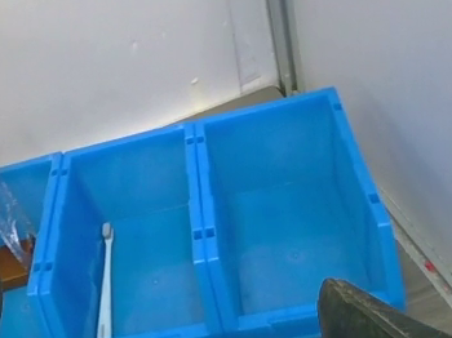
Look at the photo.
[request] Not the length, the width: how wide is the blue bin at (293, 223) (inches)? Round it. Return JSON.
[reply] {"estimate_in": 6}
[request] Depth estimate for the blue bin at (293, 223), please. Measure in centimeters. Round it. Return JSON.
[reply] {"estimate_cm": 62}
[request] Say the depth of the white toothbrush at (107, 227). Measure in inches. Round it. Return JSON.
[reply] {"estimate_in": 27}
